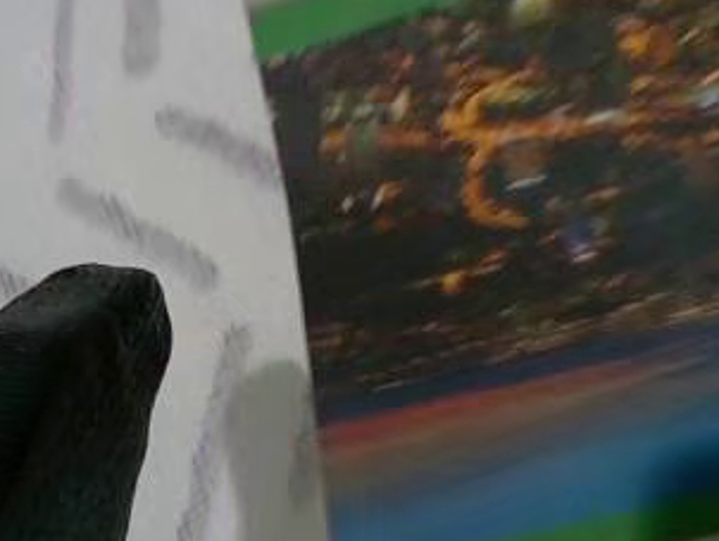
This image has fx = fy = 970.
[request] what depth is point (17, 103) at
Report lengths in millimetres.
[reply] Point (17, 103) sits about 150 mm away.
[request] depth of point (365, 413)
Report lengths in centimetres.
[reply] About 12.1 cm.
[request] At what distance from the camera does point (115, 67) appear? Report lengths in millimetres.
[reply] It's about 147 mm away.
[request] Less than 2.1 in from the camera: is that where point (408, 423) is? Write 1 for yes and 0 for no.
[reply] 0
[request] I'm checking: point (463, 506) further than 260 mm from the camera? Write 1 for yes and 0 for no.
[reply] 0
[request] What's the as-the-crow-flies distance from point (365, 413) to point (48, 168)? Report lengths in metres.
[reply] It's about 0.063 m.
